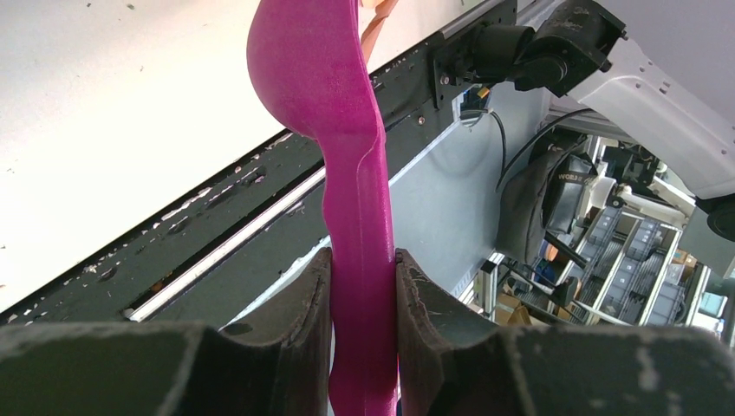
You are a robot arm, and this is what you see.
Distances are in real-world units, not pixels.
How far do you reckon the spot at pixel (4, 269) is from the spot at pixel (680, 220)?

1.569 meters

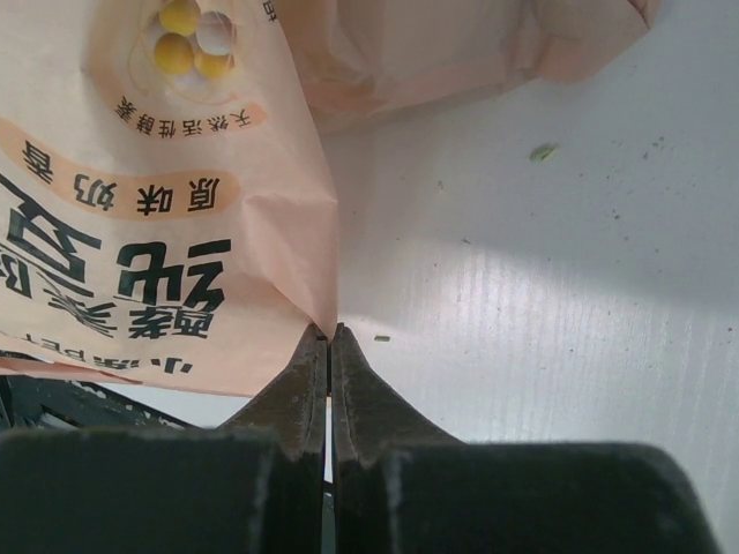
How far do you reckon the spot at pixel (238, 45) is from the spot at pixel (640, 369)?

0.154 meters

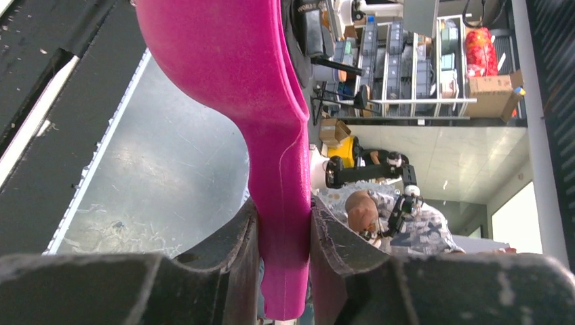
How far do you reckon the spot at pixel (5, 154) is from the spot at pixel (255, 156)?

0.279 meters

